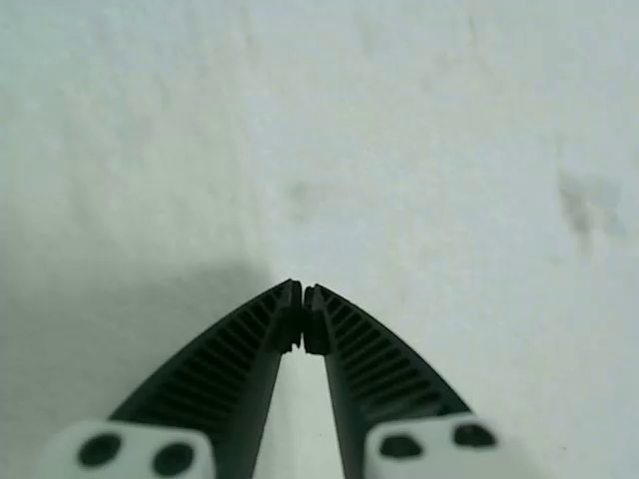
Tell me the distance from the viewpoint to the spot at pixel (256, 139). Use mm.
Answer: ~141 mm
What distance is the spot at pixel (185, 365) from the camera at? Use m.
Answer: ~0.096 m
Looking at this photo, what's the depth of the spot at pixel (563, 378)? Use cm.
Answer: ~18.1 cm
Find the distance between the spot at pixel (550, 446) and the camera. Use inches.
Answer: ~7.0 in
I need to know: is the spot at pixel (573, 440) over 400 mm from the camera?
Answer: Nope
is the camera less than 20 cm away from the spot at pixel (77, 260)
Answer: Yep
